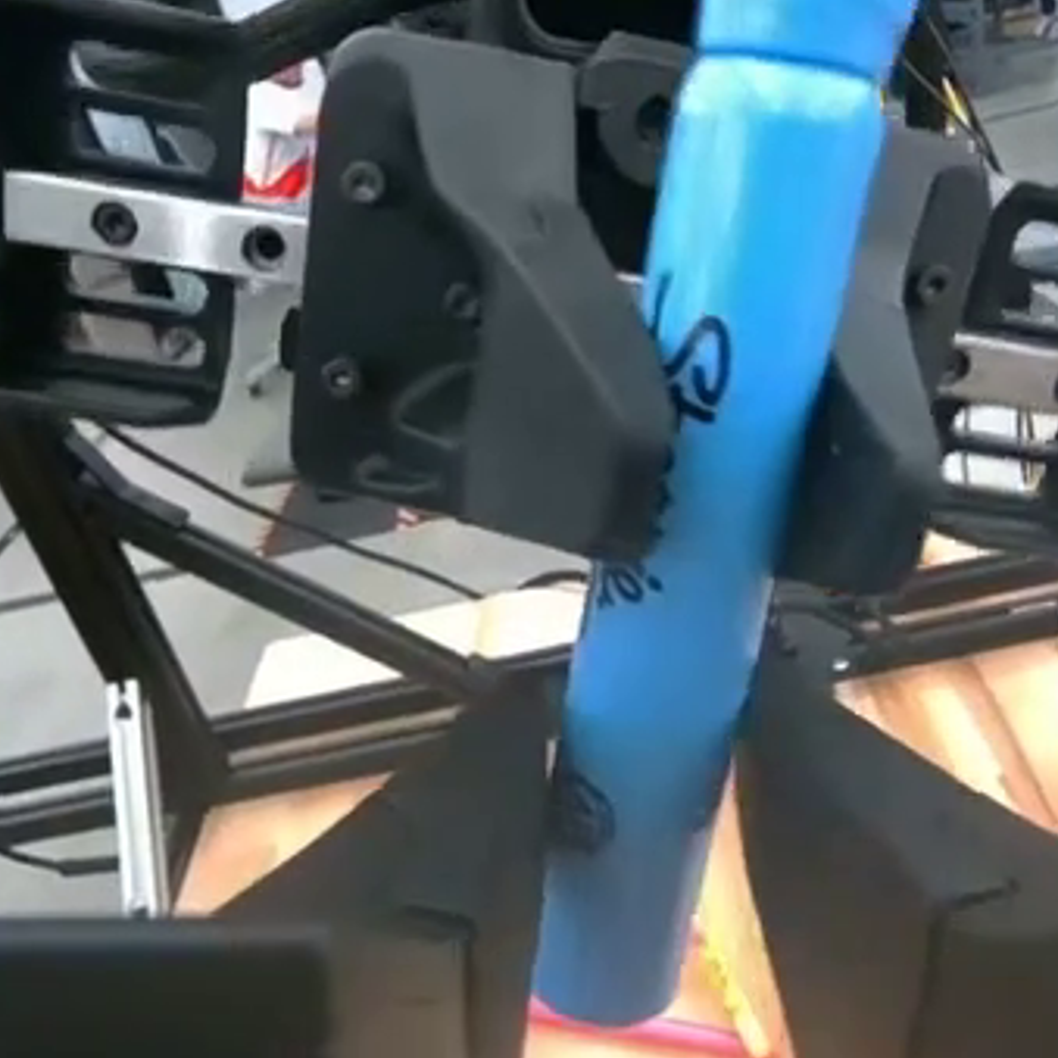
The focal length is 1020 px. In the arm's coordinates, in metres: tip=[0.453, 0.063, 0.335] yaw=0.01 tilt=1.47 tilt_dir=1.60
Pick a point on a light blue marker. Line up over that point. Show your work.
Light blue marker: at (775, 148)
Spot straight below the gripper: (643, 706)
Gap right in the image ≈ 0.020 m
Gap up in the image ≈ -0.006 m (as if seen from straight overhead; perspective puts the point's pixel above the landing spot)
Image right, in the arm's axes = (cos(yaw), sin(yaw)) = (cos(0.01), sin(0.01)) = (1.000, 0.010)
Image up, in the arm's axes = (-sin(yaw), cos(yaw)) = (-0.010, 1.000)
Move = gap right × image right + gap up × image up = 0.020 × (1.000, 0.010) + (-0.006) × (-0.010, 1.000) = (0.020, -0.006) m
Goal = tip + move = (0.453, 0.063) + (0.020, -0.006) = (0.473, 0.057) m
Length of the move = √(0.020² + (-0.006)²) = 0.021 m
Lined up before the move (within 0.02 m)? 0.021 ≥ 0.02, so no
